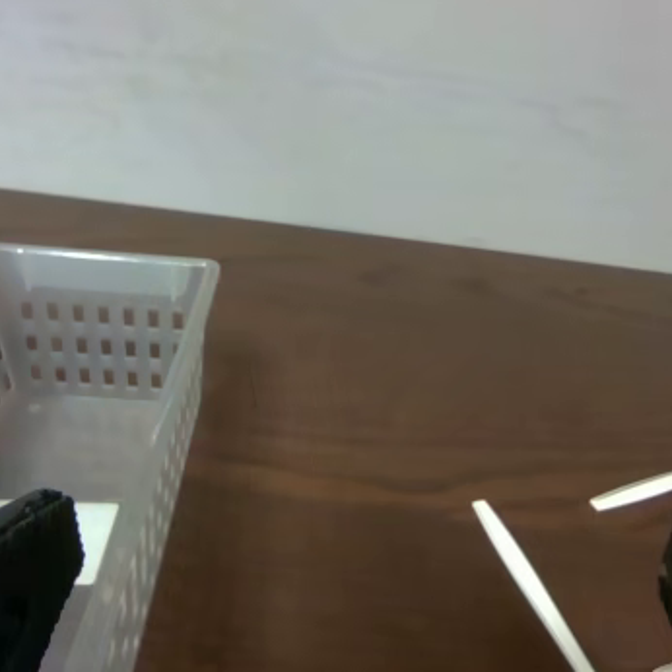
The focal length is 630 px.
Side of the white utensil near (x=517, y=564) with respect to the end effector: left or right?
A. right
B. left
A

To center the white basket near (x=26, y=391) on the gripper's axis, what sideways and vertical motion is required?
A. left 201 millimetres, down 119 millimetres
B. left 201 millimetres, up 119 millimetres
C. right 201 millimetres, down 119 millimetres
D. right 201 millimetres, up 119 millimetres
A

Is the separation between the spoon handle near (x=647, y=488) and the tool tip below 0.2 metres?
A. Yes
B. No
B

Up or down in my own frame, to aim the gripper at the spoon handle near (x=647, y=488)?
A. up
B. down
B

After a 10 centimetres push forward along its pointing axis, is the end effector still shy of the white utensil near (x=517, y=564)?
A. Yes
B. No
A

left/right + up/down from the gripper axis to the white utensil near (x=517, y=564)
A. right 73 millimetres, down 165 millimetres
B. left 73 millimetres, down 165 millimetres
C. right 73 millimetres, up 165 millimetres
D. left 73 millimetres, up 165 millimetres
A

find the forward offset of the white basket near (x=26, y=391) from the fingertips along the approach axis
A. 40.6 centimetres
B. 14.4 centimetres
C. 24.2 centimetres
C

